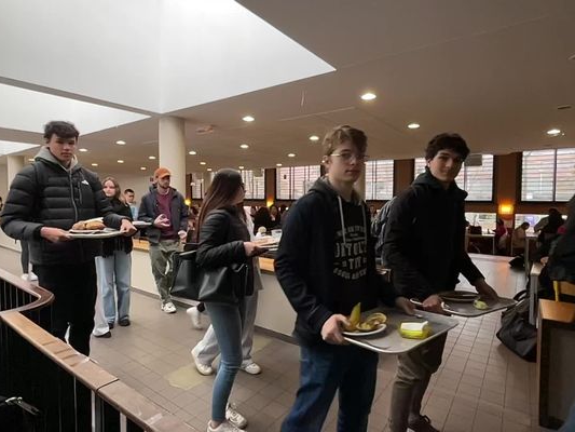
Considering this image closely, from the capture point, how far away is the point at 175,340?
330 centimetres

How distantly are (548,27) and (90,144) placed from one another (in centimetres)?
825

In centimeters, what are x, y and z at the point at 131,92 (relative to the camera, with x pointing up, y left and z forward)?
(151, 191, 428)

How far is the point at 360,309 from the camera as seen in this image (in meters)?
1.29

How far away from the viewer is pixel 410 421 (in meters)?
1.95

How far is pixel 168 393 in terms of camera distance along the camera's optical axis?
2.40m

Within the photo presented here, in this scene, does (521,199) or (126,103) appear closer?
(126,103)

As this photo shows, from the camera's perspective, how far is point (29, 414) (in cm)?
108

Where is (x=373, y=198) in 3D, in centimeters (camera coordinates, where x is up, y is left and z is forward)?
(79, -387, 1546)

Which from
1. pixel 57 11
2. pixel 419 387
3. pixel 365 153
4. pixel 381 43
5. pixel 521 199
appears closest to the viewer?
pixel 365 153

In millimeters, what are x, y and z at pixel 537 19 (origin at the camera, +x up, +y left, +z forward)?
(1259, -1611, 2202)

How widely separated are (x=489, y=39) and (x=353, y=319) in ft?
7.98

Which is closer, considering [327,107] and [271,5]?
[271,5]

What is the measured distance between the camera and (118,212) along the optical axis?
3.69 metres

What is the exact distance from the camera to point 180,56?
14.2 feet

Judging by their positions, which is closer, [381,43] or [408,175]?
[381,43]

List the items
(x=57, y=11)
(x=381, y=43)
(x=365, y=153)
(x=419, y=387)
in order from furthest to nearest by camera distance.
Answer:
(x=57, y=11) > (x=381, y=43) > (x=419, y=387) > (x=365, y=153)

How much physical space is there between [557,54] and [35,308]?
3.83 meters

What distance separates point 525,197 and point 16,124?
48.2 feet

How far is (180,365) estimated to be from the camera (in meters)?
2.80

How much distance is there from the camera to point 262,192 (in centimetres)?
1864

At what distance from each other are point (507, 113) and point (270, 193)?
46.5 feet

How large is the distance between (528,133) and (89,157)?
11.0 m
